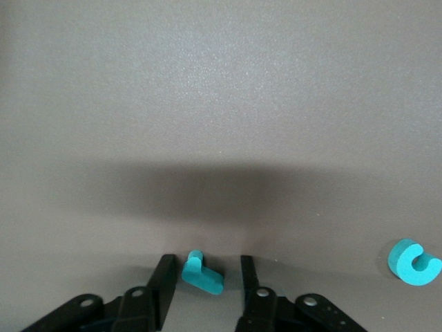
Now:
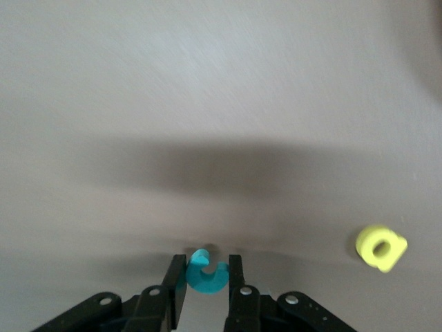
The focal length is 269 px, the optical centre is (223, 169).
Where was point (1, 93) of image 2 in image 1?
[166, 31]
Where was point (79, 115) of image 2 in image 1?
[250, 53]
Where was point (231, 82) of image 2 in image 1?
[424, 12]
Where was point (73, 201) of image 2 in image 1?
[234, 155]
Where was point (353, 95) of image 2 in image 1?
out of view
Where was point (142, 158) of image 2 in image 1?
[318, 102]
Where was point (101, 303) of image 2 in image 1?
on the gripper
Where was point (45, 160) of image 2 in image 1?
[207, 108]
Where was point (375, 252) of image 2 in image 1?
out of view
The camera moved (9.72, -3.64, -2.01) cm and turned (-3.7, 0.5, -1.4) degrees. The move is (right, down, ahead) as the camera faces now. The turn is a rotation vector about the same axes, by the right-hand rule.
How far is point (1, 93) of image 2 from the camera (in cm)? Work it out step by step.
Same point in image 1: (166, 31)
Lens distortion: small
Corrected for the turn = (166, 31) rotated by (3.7, -0.5, 1.4) degrees = (165, 7)
Disparity in x = 165 - 1 = 164 px
Pixels from centre = 165 - 223 = -58 px
Depth = (focal length * move right - pixels from centre * move ahead) / disparity = (269 * 9.72 - (-58) * (-2.01)) / 164 = (2614.68 - 116.58) / 164 = 2498.1 / 164 = 15.2 cm
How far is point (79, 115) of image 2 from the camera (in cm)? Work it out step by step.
Same point in image 1: (250, 53)
Lens distortion: small
Corrected for the turn = (250, 53) rotated by (3.7, -0.5, 1.4) degrees = (252, 33)
Disparity in x = 252 - 79 = 173 px
Pixels from centre = 252 - 223 = 29 px
Depth = (focal length * move right - pixels from centre * move ahead) / disparity = (269 * 9.72 - 29 * (-2.01)) / 173 = (2614.68 - (-58.29)) / 173 = 2672.97 / 173 = 15.5 cm
